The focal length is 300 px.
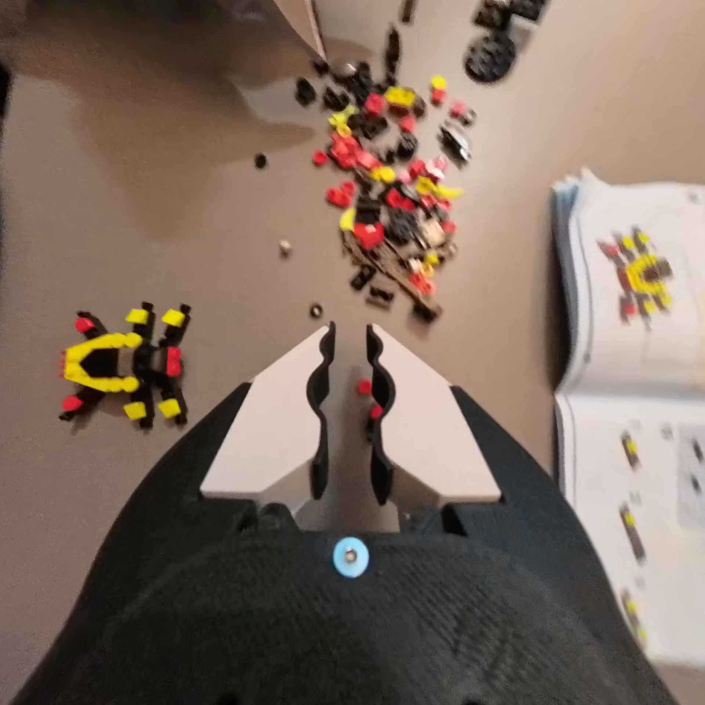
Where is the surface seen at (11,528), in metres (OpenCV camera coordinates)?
(-0.200, 0.103, 0.173)

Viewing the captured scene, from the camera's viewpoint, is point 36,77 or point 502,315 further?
point 36,77

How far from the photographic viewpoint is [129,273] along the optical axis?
0.187m

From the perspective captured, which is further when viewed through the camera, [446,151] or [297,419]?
[446,151]

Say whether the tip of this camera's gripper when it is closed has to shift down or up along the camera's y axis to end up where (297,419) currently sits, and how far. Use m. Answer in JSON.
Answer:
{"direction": "down", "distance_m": 0.033}

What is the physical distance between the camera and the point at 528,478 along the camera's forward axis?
0.219 ft

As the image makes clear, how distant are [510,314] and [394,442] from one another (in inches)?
5.43

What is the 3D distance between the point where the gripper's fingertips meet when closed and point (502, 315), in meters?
0.092

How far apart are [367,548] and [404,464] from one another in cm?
2.2

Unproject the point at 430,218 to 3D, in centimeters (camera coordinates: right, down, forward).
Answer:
(4.8, -8.3, 18.2)

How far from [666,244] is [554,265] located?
0.053m

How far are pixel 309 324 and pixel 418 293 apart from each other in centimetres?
6.7

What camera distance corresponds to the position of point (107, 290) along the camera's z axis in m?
0.186

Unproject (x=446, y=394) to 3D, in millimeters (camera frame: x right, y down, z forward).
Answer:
(29, 13, 90)

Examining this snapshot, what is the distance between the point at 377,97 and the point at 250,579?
24.0 centimetres

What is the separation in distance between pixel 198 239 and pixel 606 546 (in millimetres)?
292

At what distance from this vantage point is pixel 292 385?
0.093 meters

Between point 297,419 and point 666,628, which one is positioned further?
point 666,628

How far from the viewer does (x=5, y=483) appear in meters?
0.176

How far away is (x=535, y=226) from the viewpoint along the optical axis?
7.08 inches

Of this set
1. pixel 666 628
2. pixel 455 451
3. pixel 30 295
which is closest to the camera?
pixel 455 451

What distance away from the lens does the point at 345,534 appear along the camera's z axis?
53mm

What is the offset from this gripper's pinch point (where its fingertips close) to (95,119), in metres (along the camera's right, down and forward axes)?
(-0.173, -0.143, 0.046)

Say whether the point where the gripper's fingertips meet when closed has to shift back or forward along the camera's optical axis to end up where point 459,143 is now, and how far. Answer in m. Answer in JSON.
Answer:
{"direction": "forward", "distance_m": 0.027}

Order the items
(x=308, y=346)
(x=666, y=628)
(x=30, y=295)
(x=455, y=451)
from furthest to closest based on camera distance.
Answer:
(x=30, y=295), (x=666, y=628), (x=308, y=346), (x=455, y=451)

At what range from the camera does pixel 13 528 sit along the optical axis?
173 millimetres

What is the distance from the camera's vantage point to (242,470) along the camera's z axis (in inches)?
2.68
